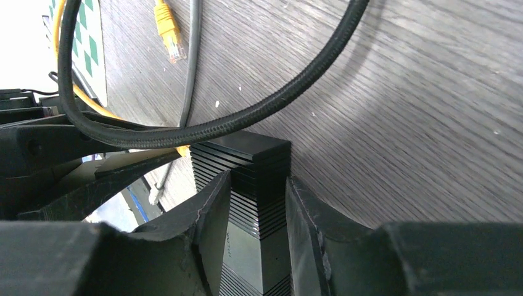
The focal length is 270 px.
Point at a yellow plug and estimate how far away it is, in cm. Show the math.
Pixel: (166, 23)
Edge pixels: (159, 34), (177, 26)
Size in the image = sqrt((177 - 159)^2 + (34 - 26)^2) = 20 px
Real size ≈ 1.5 cm
Depth = focal length * real size / size in the image = 270 * 1.5 / 20 = 20.2 cm
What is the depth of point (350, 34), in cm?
9.4
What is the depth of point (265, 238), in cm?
14.5
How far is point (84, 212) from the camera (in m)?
0.154
